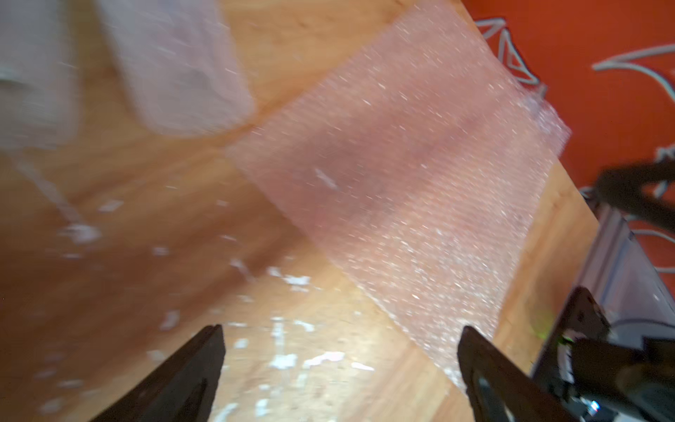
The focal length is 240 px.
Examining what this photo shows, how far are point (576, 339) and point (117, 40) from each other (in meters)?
0.557

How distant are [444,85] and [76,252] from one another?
15.79 inches

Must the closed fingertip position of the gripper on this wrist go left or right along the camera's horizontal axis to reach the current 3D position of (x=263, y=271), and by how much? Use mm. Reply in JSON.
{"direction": "left", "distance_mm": 62}

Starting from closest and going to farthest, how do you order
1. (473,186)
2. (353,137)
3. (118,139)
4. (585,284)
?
(118,139), (353,137), (473,186), (585,284)

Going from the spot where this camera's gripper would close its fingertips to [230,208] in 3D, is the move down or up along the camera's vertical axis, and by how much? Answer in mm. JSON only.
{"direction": "up", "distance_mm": 48}

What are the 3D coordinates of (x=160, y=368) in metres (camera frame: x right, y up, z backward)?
(-0.054, -0.046, -0.071)

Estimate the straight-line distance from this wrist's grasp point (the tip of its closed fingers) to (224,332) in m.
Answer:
0.119

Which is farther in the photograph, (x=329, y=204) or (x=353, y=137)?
(x=353, y=137)

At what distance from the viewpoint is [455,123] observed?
0.312 metres

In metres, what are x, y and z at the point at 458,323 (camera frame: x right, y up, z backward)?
(0.122, -0.115, -0.244)

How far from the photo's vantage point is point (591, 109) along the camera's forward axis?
396 mm

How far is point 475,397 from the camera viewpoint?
83 mm

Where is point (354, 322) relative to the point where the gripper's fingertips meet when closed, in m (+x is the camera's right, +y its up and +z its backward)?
(0.012, -0.045, -0.111)

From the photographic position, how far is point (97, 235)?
0.518ft

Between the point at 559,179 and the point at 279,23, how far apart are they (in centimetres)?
45.9

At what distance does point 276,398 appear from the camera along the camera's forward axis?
0.173 metres

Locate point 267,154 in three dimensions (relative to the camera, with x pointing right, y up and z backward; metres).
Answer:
(-0.066, 0.043, -0.212)

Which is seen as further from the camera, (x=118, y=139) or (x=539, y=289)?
(x=539, y=289)

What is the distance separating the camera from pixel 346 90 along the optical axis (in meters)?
0.261

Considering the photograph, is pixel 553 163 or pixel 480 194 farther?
pixel 553 163

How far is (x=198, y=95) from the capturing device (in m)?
0.202

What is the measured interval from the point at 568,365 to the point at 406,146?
307 millimetres

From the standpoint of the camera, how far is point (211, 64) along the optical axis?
0.698ft

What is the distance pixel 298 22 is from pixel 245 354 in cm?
30.4

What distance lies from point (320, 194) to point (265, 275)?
0.082 meters

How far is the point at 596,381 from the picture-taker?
26.0cm

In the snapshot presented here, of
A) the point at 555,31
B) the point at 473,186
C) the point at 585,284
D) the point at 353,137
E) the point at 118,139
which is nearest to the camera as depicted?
the point at 118,139
